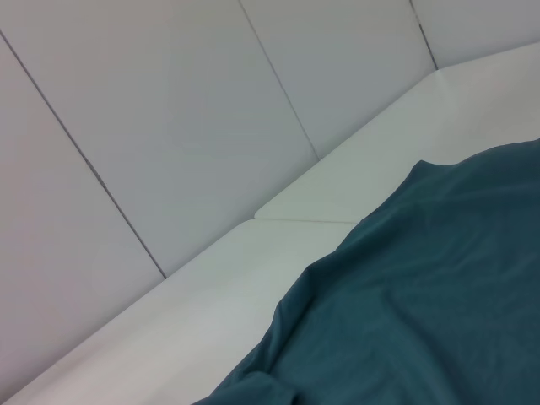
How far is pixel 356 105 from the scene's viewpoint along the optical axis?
1.078m

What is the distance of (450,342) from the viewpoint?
37.9 centimetres

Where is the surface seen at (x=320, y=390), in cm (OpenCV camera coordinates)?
(3.6, 14.5, 40.4)

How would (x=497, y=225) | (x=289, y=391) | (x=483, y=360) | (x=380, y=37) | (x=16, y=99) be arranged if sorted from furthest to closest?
(x=380, y=37) > (x=16, y=99) > (x=497, y=225) > (x=289, y=391) > (x=483, y=360)

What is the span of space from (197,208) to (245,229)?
0.092m

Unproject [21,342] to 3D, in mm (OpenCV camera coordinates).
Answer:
(-368, 200, 749)

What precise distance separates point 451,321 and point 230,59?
0.655 metres

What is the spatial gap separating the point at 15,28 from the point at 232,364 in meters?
0.565

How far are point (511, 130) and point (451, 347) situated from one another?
1.336 feet

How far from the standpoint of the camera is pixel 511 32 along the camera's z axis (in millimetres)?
992

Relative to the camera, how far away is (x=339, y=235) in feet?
2.144

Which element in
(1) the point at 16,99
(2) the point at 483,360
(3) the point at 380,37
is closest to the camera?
(2) the point at 483,360

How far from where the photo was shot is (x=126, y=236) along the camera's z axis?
826mm

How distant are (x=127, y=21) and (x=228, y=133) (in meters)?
0.243

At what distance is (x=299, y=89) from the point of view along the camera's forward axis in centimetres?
99.6

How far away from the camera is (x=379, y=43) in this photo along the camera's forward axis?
1.091m

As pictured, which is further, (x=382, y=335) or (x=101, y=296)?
(x=101, y=296)

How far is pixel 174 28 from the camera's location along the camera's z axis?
85.1 centimetres

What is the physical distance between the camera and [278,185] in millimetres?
981

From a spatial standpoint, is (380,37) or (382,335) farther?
(380,37)

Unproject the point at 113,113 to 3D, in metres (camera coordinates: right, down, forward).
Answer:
(-0.253, -0.144, 0.808)

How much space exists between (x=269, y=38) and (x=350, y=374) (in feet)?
2.313

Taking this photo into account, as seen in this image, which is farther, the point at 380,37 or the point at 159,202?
the point at 380,37
